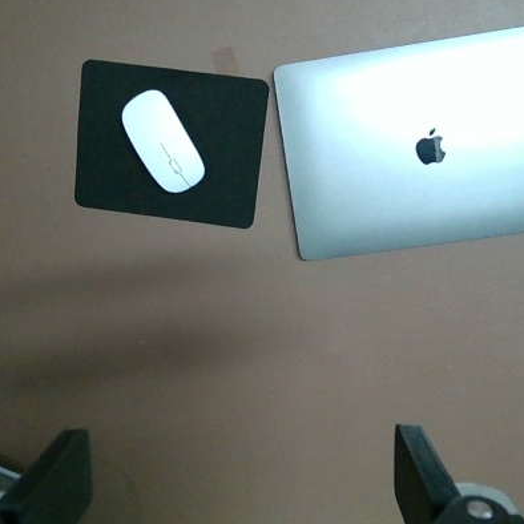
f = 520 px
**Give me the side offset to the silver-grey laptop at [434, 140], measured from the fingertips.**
17.4 cm to the right.

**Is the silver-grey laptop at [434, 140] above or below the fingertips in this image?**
Above.

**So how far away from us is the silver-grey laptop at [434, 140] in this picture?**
54.1 cm.

